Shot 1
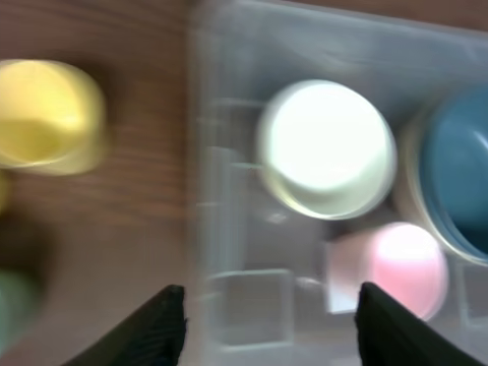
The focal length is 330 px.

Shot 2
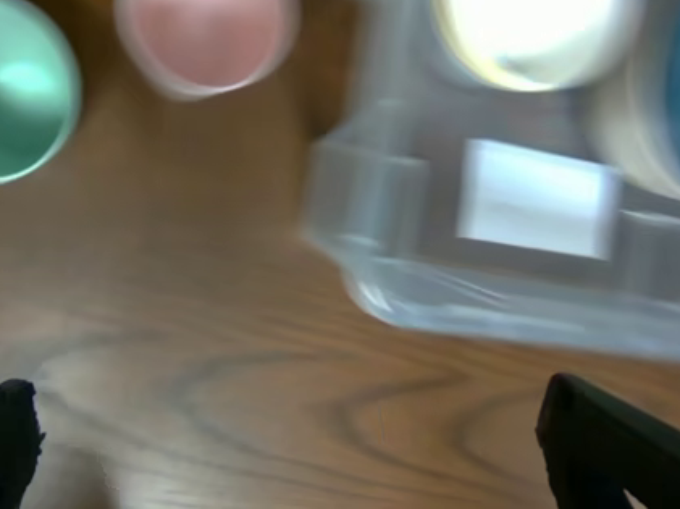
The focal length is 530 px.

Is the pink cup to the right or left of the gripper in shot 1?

right

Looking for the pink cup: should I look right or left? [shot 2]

left

